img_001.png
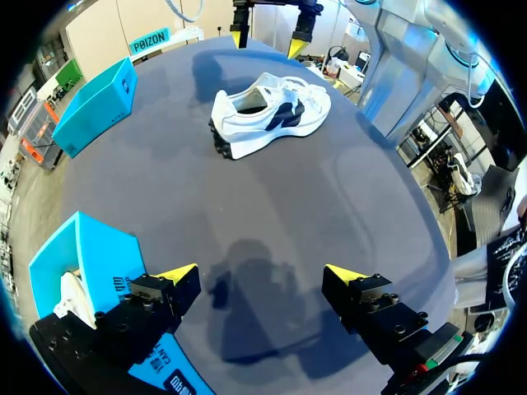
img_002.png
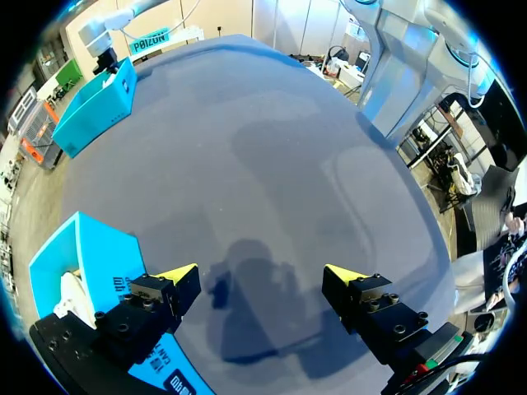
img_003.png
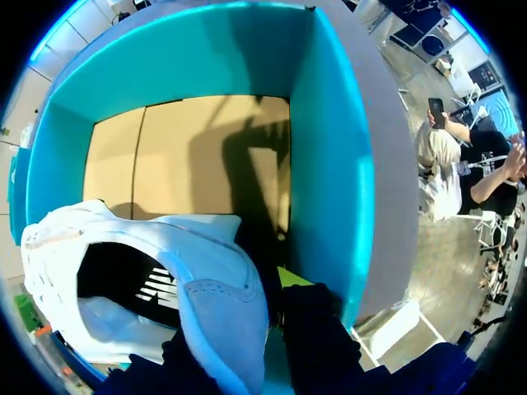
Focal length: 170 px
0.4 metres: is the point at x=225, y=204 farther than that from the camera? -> No
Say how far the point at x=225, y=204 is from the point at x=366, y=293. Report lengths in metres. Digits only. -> 0.247
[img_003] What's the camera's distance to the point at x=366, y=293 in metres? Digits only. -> 0.207
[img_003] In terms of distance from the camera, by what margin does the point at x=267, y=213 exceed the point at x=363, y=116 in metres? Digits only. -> 0.135
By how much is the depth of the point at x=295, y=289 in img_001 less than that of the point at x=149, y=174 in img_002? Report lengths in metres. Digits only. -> 0.064
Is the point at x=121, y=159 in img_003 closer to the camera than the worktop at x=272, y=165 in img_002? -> Yes
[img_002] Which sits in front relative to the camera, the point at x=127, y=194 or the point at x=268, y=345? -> point at x=268, y=345
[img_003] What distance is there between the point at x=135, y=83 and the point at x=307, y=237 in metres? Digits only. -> 0.266
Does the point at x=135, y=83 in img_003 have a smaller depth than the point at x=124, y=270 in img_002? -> Yes
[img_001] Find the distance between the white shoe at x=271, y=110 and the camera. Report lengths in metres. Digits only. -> 0.259
